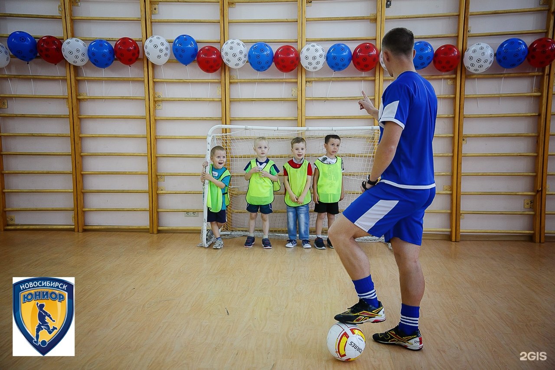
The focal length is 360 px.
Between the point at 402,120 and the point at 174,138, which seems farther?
the point at 174,138

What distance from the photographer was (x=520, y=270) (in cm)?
341

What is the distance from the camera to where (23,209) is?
192 inches

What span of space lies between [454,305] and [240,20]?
394 centimetres

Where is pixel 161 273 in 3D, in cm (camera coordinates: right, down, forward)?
(-105, 81, 330)

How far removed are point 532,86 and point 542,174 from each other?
42.1 inches

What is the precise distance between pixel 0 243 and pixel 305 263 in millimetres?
3583

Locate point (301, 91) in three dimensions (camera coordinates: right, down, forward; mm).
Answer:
(311, -1182, 4594)

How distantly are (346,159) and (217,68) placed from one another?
77.9 inches

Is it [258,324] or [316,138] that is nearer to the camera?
[258,324]

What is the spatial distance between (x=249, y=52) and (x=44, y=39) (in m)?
2.46

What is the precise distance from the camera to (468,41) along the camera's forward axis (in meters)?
4.47

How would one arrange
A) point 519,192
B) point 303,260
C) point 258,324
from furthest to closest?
point 519,192 → point 303,260 → point 258,324

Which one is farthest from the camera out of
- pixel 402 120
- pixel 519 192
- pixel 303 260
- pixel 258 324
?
pixel 519 192

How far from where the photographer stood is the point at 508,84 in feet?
14.6

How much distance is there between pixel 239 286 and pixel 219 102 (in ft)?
8.81

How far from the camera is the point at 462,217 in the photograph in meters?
4.66

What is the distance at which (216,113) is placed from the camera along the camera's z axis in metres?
4.80

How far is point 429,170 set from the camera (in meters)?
1.88

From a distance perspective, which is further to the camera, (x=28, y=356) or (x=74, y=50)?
(x=74, y=50)

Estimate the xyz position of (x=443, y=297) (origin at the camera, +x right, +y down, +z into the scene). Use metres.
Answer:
(1.27, 0.86, 2.76)

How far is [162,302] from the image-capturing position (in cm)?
267

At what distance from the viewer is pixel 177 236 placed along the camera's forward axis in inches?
188
